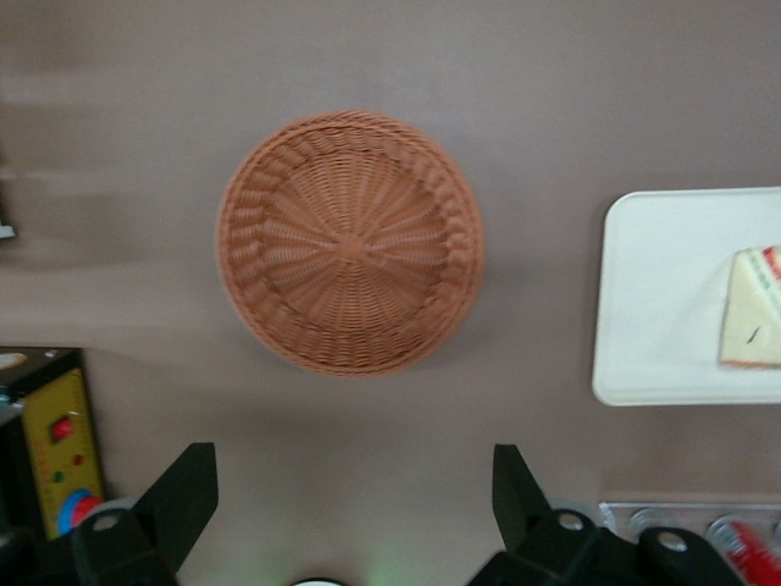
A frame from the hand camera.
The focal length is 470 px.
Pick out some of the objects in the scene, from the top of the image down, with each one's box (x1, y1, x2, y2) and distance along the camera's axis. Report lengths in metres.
- round wicker basket: [217, 111, 484, 377]; 0.557 m
- white rectangular tray: [593, 187, 781, 405]; 0.556 m
- black and yellow device: [0, 347, 105, 540]; 0.562 m
- red can: [708, 516, 781, 586]; 0.618 m

